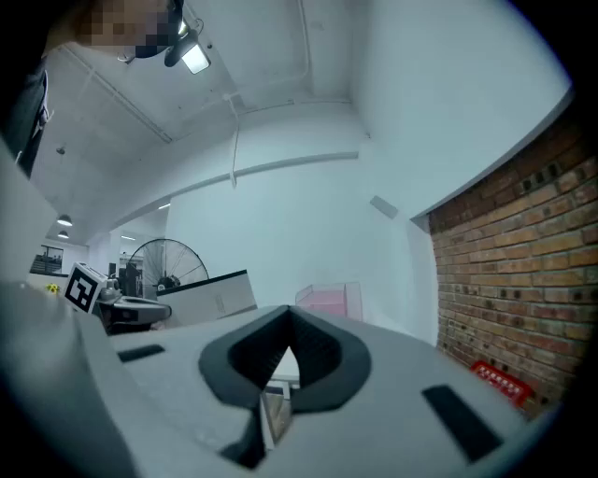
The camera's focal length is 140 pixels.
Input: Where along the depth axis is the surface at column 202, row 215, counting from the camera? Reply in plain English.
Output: Roughly 1.28 metres.
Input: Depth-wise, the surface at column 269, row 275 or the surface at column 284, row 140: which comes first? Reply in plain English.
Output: Closer: the surface at column 269, row 275
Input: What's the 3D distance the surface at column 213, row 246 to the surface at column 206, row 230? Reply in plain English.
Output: Just about 0.19 metres.
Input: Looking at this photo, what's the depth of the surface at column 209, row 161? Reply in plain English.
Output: The camera is 1.35 metres from the surface at column 209, row 161.
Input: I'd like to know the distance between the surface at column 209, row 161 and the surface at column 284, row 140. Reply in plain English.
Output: I get 0.88 metres.
